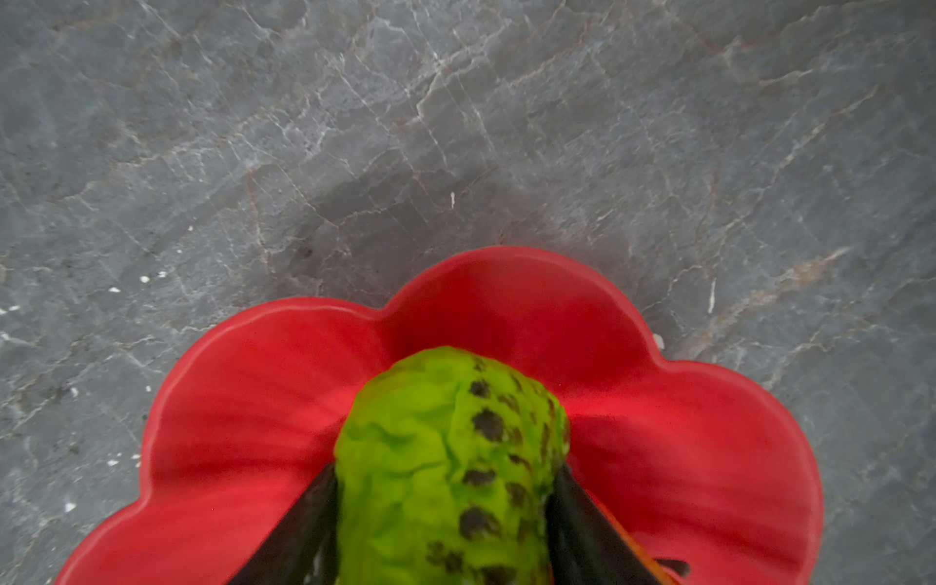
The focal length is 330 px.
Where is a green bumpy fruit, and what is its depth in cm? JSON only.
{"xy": [453, 445], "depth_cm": 7.2}
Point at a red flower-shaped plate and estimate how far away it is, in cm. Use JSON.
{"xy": [690, 454], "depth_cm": 12.3}
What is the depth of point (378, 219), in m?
0.145
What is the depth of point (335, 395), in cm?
12.5
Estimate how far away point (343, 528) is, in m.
0.074
